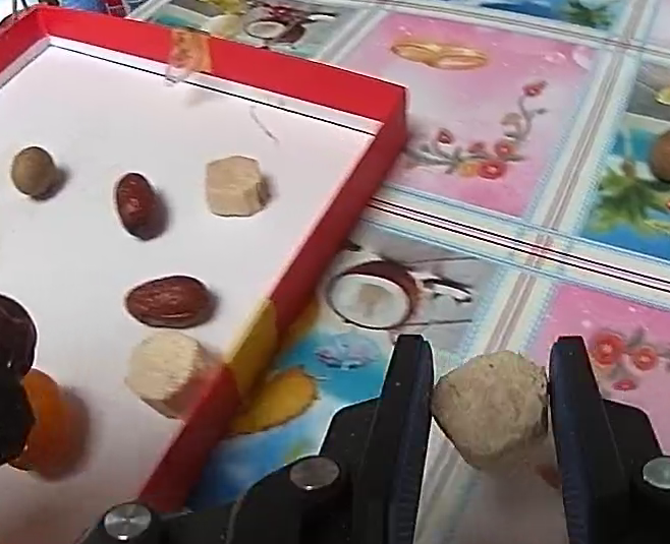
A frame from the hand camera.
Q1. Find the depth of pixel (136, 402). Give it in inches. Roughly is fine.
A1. Roughly 8 in.

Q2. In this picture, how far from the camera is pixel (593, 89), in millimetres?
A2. The depth is 269 mm.

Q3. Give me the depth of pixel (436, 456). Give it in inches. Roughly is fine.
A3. Roughly 7 in from the viewpoint.

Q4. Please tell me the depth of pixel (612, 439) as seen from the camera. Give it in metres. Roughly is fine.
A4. 0.08 m from the camera.

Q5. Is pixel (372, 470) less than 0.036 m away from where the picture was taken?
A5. nope

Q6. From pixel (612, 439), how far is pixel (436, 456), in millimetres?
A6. It comes to 100 mm.

